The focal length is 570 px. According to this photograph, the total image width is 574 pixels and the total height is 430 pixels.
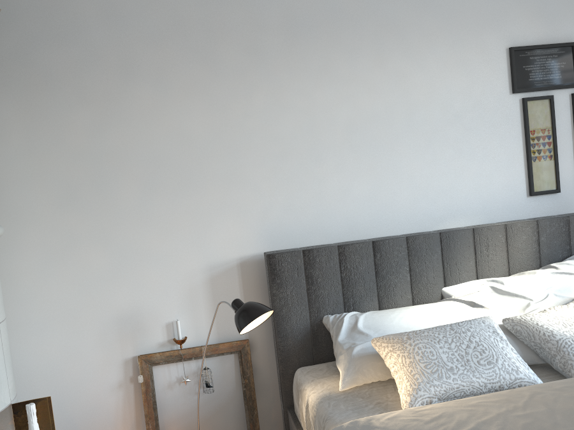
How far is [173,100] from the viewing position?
2.64 meters

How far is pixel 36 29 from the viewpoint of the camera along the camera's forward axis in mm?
2525

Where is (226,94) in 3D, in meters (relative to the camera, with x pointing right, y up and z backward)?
(-0.29, 0.57, -2.68)

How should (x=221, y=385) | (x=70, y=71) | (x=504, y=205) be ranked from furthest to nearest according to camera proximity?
1. (x=504, y=205)
2. (x=221, y=385)
3. (x=70, y=71)

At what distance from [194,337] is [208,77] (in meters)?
1.24

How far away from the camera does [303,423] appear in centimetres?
227

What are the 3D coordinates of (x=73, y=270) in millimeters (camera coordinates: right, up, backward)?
(-990, -257, -2588)

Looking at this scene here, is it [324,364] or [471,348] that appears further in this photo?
[324,364]

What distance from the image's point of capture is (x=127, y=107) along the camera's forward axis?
8.55ft

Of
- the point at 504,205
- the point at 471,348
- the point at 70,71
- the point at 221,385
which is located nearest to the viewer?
the point at 471,348

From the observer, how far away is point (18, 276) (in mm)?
2549

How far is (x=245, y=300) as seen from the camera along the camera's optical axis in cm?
273

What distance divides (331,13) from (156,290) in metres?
1.57

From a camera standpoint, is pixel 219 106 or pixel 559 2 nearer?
pixel 219 106

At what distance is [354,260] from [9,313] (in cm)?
160

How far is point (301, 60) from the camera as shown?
8.97 feet

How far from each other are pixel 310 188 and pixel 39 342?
1462mm

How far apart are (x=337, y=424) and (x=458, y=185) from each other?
147 centimetres

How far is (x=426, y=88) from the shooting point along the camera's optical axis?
2844 mm

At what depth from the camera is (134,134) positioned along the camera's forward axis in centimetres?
261

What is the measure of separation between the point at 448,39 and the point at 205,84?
123 centimetres

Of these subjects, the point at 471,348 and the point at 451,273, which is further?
the point at 451,273

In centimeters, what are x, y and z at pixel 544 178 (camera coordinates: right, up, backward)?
(133, 19, -296)
